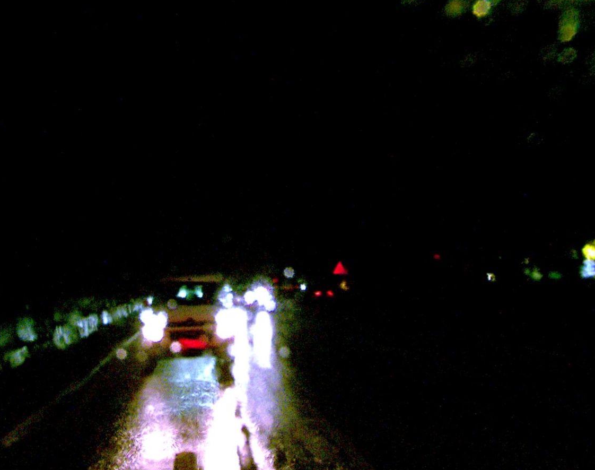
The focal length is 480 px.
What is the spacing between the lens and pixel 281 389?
7408 millimetres

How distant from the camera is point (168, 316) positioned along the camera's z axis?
358 inches

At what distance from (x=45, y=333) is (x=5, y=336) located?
1.75 metres

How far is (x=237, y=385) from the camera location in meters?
7.64

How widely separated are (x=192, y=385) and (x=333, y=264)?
22.2 metres

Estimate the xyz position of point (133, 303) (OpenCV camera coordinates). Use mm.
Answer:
(-7522, 3088, 21437)

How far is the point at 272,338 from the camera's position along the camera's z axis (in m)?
14.0

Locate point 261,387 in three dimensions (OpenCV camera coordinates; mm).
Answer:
(-553, 2433, 7585)

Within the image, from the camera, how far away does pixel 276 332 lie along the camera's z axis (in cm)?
1587

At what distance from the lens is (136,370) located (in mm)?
8751

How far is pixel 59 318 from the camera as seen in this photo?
9573mm

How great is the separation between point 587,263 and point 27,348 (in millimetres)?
83360

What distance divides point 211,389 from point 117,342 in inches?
229

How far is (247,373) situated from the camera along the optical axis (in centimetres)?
891

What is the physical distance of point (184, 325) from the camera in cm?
866

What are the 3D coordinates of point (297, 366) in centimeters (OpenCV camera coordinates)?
(3, 258, 948)
